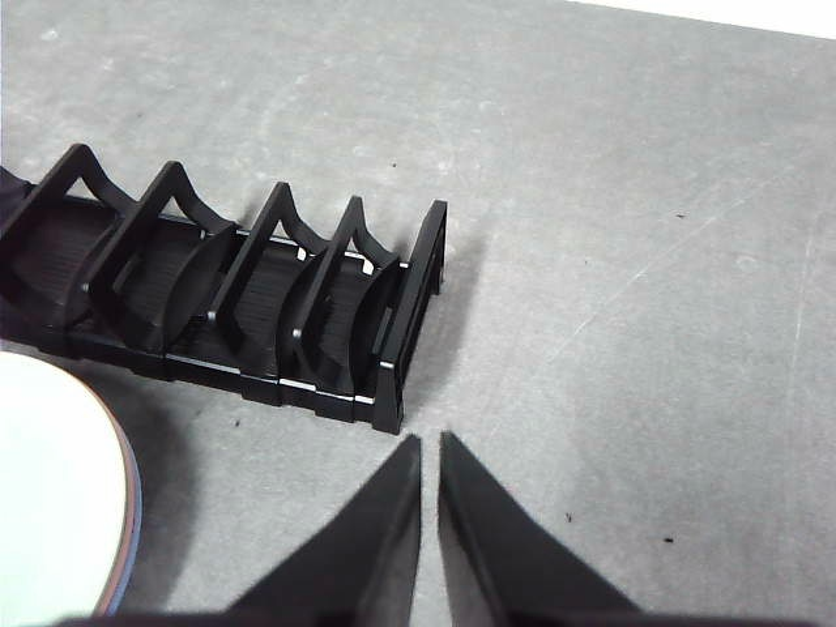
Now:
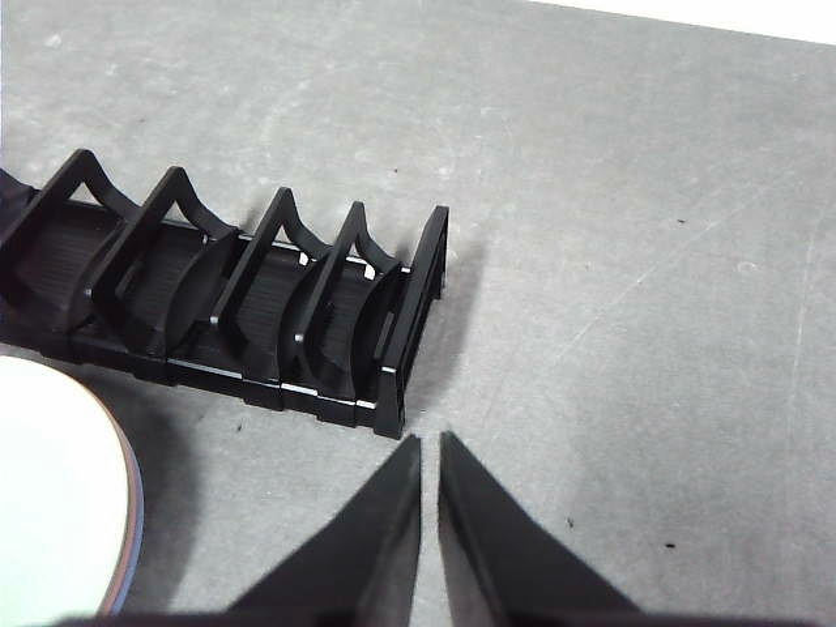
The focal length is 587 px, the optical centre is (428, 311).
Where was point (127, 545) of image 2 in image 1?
[125, 540]
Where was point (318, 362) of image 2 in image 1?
[316, 357]
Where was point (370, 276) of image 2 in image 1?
[368, 271]
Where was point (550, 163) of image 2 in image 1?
[549, 158]
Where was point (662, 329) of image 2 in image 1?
[661, 324]
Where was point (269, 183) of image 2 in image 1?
[267, 178]
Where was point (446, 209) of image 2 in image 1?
[444, 204]
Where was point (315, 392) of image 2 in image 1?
[313, 387]
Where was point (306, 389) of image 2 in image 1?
[304, 385]
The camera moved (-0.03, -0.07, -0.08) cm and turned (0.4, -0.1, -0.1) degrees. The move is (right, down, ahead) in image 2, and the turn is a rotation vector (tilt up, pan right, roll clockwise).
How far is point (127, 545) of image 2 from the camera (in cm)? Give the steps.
Same point in image 1: (125, 540)
Lens distortion: small
Corrected for the turn = (125, 540) rotated by (-0.4, 0.1, 0.1) degrees = (125, 544)
Shift in x = 125 - 127 = -2 px, too small to triangulate
Depth ≈ 27.7 cm
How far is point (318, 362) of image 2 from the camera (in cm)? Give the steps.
Same point in image 1: (316, 357)
Lens distortion: small
Corrected for the turn = (316, 357) rotated by (-0.4, 0.1, 0.1) degrees = (317, 361)
Shift in x = 317 - 318 = -1 px, too small to triangulate
Depth ≈ 31.6 cm
